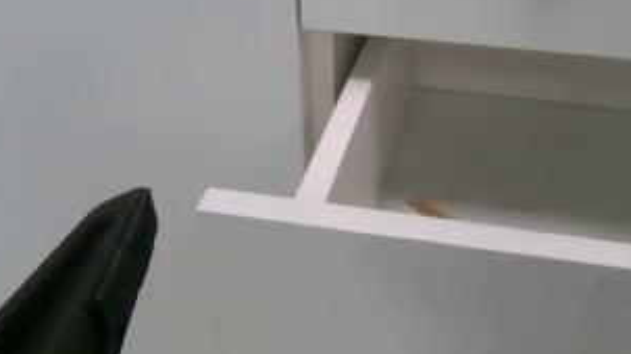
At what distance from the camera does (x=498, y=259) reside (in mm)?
281

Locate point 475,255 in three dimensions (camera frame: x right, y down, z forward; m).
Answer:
(0.069, 0.034, 0.282)

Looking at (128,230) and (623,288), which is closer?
(128,230)

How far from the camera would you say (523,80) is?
70.5 cm

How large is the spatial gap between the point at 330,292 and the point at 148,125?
0.937ft

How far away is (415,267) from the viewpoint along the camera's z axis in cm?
29.5

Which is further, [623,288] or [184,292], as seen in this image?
[184,292]

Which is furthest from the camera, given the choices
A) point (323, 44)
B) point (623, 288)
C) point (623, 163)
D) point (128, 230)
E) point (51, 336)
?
point (623, 163)

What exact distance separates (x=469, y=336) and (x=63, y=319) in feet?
0.83

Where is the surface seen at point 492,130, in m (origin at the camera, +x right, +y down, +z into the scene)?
(0.177, -0.045, 0.670)

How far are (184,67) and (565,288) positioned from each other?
1.091ft

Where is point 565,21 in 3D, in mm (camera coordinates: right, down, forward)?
(158, -97, 426)

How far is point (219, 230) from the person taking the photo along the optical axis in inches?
12.12

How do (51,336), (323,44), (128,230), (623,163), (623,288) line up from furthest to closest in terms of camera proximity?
1. (623,163)
2. (323,44)
3. (623,288)
4. (128,230)
5. (51,336)

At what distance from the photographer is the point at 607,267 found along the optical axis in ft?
0.88

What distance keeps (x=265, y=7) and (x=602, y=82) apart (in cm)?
39.2

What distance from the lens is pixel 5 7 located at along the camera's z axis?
525 millimetres

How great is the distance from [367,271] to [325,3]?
22.2 cm

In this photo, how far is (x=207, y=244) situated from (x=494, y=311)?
0.444ft

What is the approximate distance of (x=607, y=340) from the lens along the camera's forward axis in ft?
0.97

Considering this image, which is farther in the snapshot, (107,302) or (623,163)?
(623,163)

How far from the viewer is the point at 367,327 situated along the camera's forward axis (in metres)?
0.33

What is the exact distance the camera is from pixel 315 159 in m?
0.42
